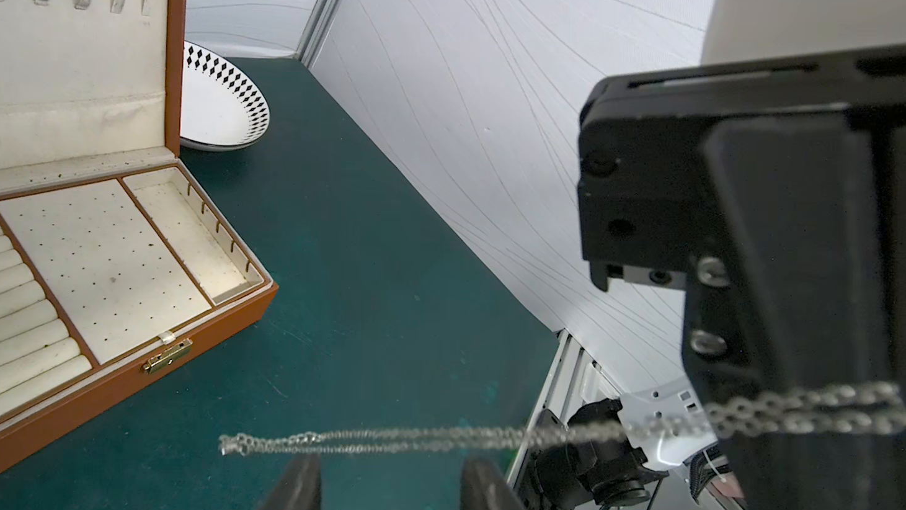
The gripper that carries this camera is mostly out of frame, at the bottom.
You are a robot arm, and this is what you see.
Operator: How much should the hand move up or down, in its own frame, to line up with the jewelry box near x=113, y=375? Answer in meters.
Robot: down: 0.119
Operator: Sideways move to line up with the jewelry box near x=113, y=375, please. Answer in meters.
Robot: left: 0.194
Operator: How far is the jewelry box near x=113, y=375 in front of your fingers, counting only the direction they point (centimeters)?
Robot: 15.7
